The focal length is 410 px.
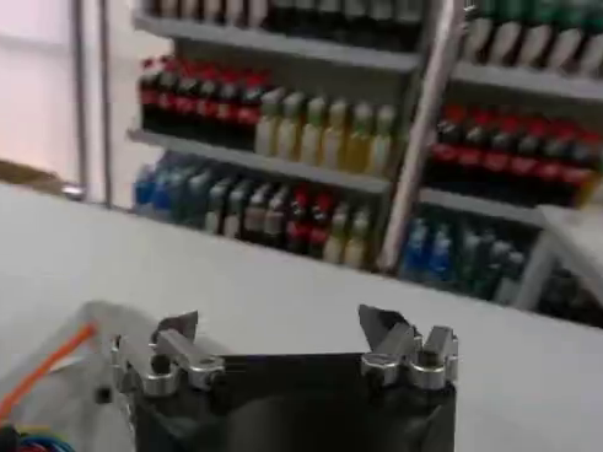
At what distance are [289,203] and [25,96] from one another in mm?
1560

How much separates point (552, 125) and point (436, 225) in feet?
1.186

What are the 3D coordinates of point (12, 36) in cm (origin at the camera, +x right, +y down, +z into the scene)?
(-131.3, -86.3, 175.0)

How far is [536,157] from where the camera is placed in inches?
41.09

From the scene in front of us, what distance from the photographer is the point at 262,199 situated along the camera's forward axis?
3.773 ft

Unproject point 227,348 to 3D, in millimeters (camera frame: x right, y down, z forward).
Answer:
(-63, 104, 341)

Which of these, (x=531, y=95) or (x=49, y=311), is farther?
(x=531, y=95)

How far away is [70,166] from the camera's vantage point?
6.391 feet

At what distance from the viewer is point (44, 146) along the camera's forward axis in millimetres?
1935

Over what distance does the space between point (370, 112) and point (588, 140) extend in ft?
1.725

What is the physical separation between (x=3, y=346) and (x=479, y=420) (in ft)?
1.239

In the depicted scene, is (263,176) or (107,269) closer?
(107,269)

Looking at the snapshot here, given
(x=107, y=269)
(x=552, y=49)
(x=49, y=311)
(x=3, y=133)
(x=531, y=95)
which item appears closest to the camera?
(x=49, y=311)

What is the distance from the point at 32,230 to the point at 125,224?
0.105 meters

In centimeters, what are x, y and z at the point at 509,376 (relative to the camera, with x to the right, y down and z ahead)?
(18.2, 13.2, 36.7)

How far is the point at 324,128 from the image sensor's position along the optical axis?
1.129 metres

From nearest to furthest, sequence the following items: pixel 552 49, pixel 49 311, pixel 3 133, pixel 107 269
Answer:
pixel 49 311
pixel 107 269
pixel 552 49
pixel 3 133

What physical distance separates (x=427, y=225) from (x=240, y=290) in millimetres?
842

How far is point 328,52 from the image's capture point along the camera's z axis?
102.8 centimetres

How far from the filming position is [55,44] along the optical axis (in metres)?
1.737

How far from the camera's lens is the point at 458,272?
108.3cm

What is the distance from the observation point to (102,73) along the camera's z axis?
1.673 metres
